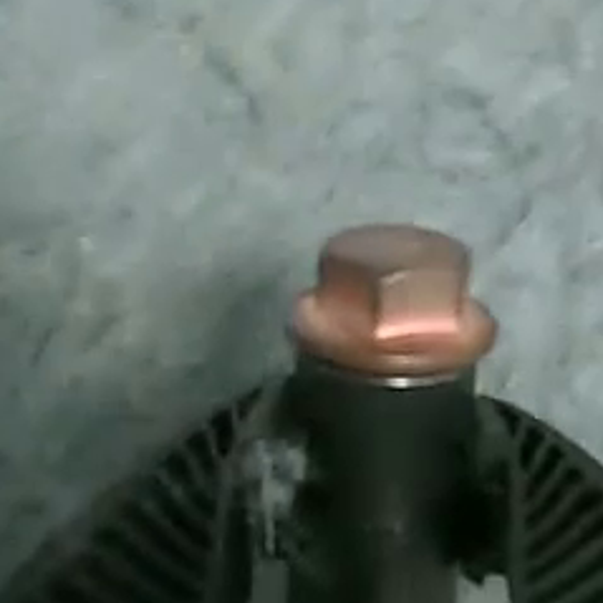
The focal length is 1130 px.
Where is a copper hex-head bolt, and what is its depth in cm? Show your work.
Position in the image: (392, 301)
Edge pixels: (298, 301), (478, 301)
Size in pixels = 478 - 298 = 180 px
Actual size ≈ 1.7 cm
Distance from the camera = focal length × actual size / size in pixels = 1130 × 1.7 / 180 = 10.7 cm
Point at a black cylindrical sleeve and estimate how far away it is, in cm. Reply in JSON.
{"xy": [367, 538], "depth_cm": 10.7}
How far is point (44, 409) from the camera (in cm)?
16.1
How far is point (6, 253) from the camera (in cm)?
17.7
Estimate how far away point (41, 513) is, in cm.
15.3
